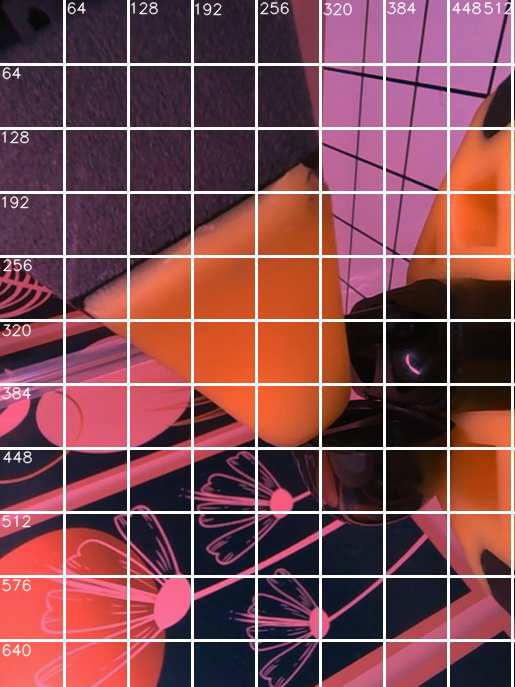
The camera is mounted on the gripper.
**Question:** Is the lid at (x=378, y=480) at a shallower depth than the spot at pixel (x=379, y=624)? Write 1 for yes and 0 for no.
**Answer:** 1

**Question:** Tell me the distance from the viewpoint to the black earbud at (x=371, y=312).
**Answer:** Approx. 7.4 centimetres.

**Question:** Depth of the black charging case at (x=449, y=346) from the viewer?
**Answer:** Approx. 6.2 centimetres.

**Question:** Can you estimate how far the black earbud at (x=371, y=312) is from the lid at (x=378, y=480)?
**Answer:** Approx. 2.6 centimetres.

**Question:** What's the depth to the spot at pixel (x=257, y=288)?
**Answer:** Approx. 6.0 centimetres.

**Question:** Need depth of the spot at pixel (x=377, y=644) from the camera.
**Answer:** Approx. 45.3 centimetres.

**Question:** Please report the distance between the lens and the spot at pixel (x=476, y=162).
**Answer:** Approx. 6.4 centimetres.

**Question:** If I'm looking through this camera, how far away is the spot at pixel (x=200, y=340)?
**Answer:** Approx. 6.1 centimetres.

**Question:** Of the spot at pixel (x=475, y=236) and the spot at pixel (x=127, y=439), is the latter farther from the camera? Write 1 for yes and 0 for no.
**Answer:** 1

